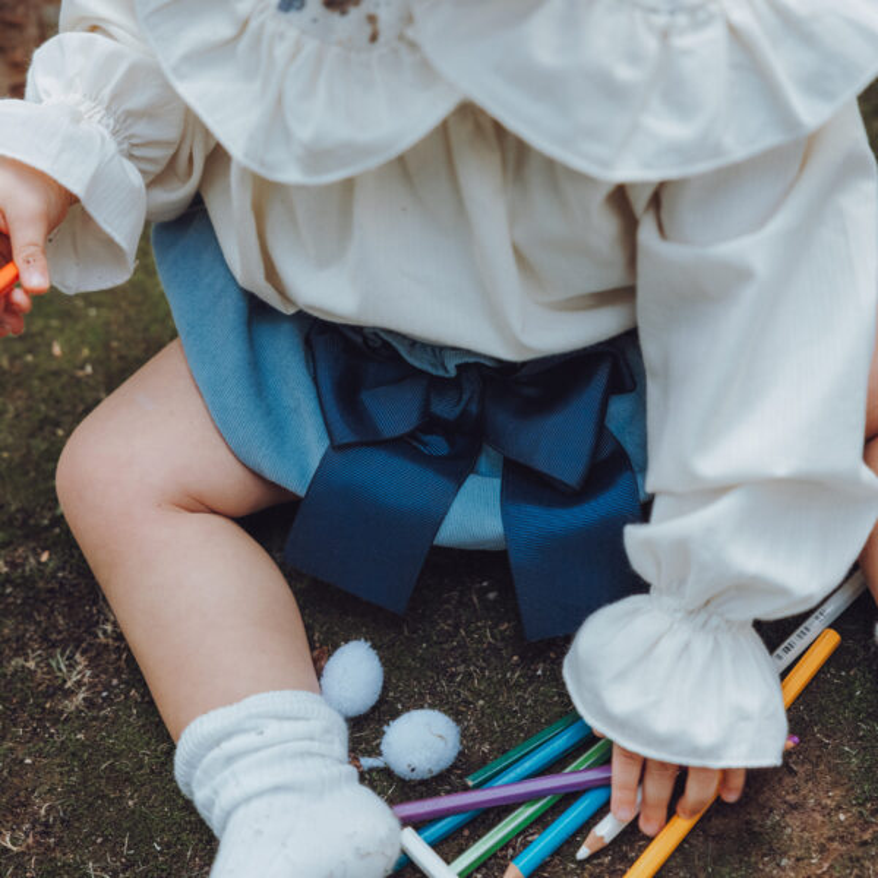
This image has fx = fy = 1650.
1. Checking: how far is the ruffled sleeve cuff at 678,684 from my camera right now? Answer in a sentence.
From where the picture was taken, the ruffled sleeve cuff at 678,684 is about 65.6 centimeters away.
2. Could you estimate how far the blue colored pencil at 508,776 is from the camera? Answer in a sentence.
The estimated depth of the blue colored pencil at 508,776 from the camera is 70.7 centimeters.
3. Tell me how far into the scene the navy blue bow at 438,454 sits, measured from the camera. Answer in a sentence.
The scene depth at the navy blue bow at 438,454 is 74.7 centimeters.
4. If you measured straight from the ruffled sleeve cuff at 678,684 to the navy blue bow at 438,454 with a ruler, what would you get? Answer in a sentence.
The Euclidean distance from the ruffled sleeve cuff at 678,684 to the navy blue bow at 438,454 measures 16.0 centimeters.
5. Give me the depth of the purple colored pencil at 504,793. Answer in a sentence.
The purple colored pencil at 504,793 lies at roughly 69.1 centimeters from the camera.
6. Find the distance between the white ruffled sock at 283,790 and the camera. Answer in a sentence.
In camera coordinates, the white ruffled sock at 283,790 has a depth of 65.2 centimeters.
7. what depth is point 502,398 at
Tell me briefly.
Point 502,398 has a depth from the camera of 74.5 centimeters.
